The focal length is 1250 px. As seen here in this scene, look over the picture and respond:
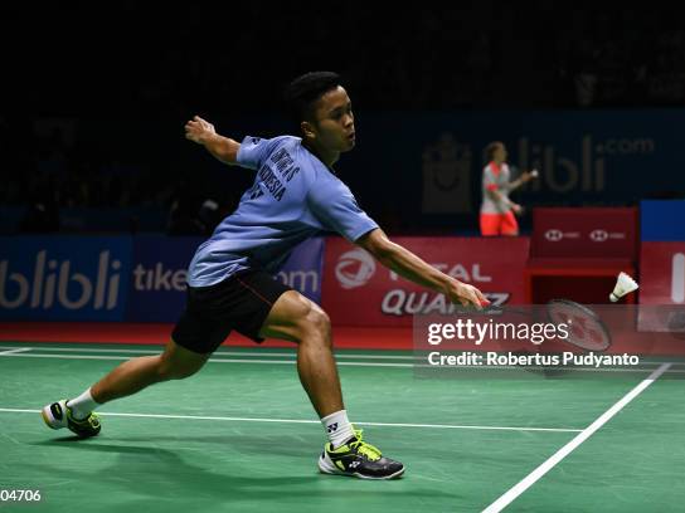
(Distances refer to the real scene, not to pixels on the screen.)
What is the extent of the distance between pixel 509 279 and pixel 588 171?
640cm

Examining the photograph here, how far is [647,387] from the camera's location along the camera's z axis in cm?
846

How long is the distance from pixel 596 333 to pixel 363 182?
10.9m

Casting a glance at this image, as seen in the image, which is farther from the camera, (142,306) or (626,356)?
(142,306)

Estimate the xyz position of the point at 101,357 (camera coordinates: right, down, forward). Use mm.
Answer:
(-2019, 849, 10502)

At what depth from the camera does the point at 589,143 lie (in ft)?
61.0

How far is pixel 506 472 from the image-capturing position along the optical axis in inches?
211

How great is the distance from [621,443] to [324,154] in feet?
6.90

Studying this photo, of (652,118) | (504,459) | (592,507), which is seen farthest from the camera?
(652,118)

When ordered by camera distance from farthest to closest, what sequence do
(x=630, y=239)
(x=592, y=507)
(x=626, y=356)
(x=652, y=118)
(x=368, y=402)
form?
(x=652, y=118)
(x=630, y=239)
(x=626, y=356)
(x=368, y=402)
(x=592, y=507)

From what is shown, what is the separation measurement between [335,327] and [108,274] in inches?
104

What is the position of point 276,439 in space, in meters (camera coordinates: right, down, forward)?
(-0.33, 0.92, 6.32)

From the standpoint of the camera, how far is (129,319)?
542 inches

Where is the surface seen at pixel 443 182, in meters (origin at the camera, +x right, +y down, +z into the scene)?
(1.56, -1.14, 19.36)

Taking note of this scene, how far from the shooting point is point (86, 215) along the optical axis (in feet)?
60.7

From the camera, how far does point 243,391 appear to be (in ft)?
27.2

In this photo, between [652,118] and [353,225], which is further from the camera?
[652,118]

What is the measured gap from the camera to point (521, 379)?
29.5 feet

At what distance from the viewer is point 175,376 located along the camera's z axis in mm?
5856

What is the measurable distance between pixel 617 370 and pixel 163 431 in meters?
4.26

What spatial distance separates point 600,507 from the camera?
4.67m

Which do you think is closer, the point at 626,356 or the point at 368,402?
the point at 368,402

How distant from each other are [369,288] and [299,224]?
789 cm
